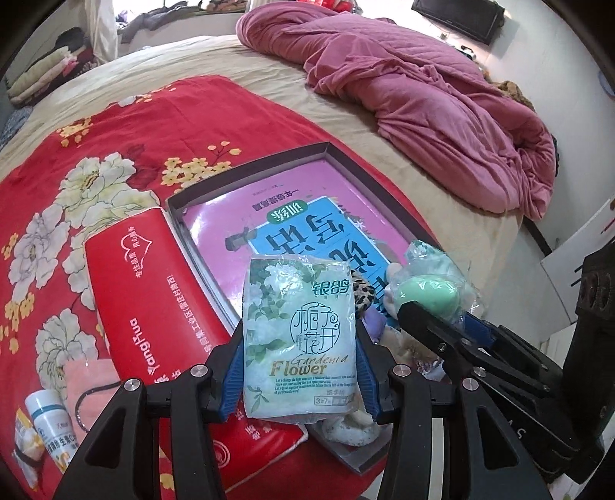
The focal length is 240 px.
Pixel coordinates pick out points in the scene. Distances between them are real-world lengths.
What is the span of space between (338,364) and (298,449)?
118mm

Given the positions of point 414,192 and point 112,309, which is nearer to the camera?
point 112,309

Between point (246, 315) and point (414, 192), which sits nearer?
point (246, 315)

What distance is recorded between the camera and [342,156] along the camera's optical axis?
29.0 centimetres

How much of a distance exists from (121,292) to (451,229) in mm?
399

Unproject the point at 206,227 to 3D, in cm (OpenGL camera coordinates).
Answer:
(-9.8, 3.6, -22.5)

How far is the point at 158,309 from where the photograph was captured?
10.9 centimetres

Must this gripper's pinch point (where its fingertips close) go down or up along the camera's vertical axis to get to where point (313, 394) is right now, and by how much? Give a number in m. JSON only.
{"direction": "down", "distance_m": 0.022}

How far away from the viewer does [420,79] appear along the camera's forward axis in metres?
0.33

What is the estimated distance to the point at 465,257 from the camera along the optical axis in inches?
11.61

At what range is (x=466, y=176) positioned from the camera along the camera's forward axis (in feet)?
1.07

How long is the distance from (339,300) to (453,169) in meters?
0.38

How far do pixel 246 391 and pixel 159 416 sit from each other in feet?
0.13

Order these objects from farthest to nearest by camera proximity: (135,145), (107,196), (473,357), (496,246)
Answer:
(496,246) → (135,145) → (107,196) → (473,357)

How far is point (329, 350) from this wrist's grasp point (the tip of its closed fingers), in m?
0.04

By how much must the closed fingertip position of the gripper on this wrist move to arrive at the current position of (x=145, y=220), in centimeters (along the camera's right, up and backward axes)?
(-10.6, 6.4, -0.2)

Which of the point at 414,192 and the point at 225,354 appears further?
the point at 414,192

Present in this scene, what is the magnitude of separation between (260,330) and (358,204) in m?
0.23

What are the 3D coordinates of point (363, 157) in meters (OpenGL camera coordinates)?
(0.098, 0.172, -0.351)

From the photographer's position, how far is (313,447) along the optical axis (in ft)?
0.49

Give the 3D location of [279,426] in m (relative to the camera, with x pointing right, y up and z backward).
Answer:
(-0.012, -0.080, -0.097)

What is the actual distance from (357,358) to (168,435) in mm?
100

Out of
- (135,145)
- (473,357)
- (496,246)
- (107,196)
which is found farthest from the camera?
(496,246)

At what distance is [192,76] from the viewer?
461mm

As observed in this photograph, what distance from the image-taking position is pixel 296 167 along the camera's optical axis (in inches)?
11.47

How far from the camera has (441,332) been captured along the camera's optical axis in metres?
0.11

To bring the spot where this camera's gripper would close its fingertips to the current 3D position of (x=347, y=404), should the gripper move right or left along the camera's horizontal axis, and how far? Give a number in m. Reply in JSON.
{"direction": "right", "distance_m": 0.020}
